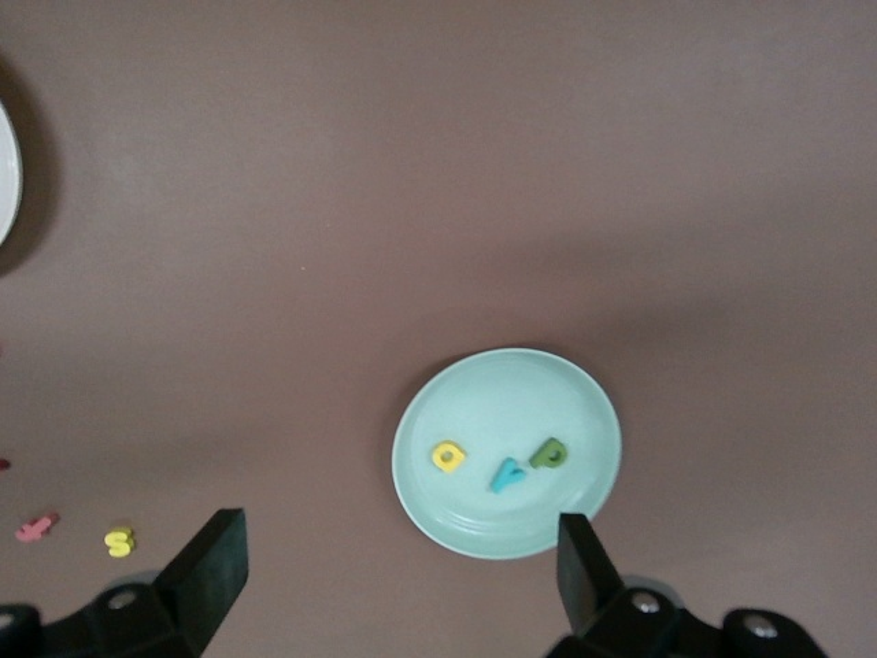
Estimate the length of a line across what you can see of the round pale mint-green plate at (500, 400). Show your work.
Physical size ≈ 19.7 cm
Edge pixels: (414, 520), (596, 384)
Size in the image = √((596 − 414)² + (520 − 384)²) = 227 px
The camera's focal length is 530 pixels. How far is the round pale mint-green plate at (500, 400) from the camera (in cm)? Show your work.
Distance = focal length × physical size / size in the image = 530 × 19.7 / 227 = 46.0 cm
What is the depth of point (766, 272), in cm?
45.3
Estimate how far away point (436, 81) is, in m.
0.399
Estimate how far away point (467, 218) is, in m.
0.425
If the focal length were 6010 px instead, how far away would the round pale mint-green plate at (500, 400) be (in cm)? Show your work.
Distance = focal length × physical size / size in the image = 6010 × 19.7 / 227 = 521.6 cm
